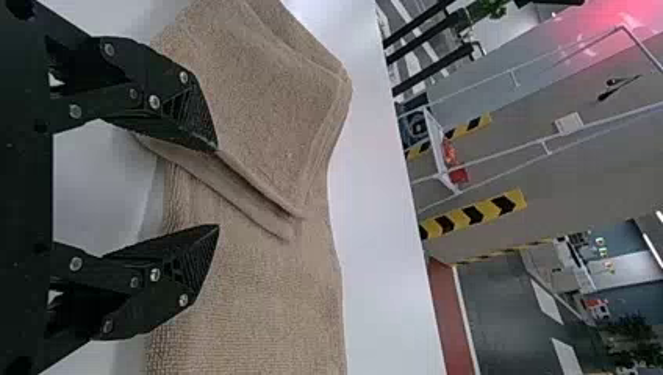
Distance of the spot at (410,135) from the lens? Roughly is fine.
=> Looks like 270 cm.
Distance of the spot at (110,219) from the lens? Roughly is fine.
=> Looks like 19 cm.
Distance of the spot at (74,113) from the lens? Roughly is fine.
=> Looks like 11 cm.
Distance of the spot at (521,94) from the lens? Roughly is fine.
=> Looks like 223 cm.
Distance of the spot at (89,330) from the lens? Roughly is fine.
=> Looks like 12 cm.
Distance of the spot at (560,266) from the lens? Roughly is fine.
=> Looks like 598 cm.
